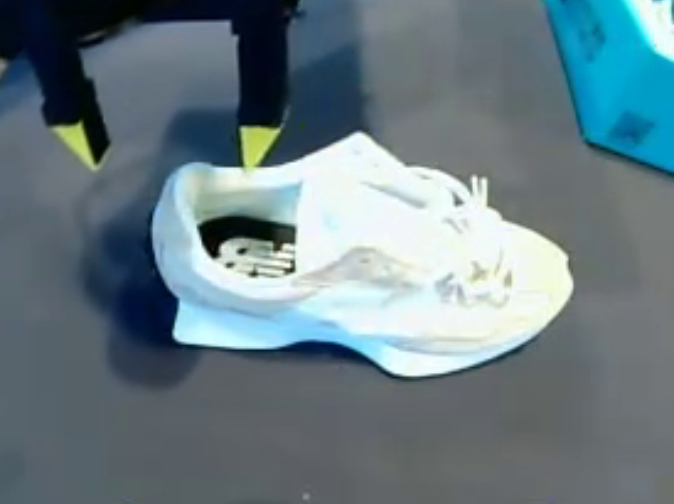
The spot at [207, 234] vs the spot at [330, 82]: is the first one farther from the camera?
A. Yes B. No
B
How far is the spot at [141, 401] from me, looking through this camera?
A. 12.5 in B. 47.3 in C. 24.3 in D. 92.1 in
A
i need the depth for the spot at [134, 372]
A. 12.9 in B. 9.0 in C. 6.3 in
A
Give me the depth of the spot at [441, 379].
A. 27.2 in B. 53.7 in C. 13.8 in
C
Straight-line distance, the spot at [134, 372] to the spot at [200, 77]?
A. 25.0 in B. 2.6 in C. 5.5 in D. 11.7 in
D
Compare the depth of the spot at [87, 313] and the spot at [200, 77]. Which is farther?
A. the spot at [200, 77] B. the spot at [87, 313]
A
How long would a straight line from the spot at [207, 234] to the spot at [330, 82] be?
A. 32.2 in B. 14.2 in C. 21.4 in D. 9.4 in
D
